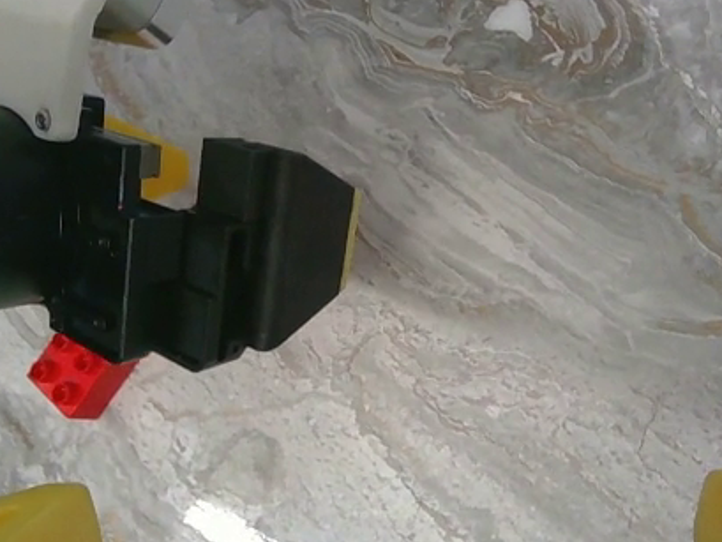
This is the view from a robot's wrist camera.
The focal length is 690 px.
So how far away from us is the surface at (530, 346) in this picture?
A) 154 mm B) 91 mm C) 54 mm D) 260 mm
D) 260 mm
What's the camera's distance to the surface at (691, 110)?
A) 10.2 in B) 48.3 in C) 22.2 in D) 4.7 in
A) 10.2 in
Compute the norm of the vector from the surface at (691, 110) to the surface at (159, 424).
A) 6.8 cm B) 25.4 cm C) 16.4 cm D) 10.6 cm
B) 25.4 cm
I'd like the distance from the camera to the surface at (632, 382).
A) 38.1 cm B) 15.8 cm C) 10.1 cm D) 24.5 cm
D) 24.5 cm
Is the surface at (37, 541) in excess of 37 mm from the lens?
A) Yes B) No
A) Yes
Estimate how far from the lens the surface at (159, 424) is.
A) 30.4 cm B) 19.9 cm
A) 30.4 cm
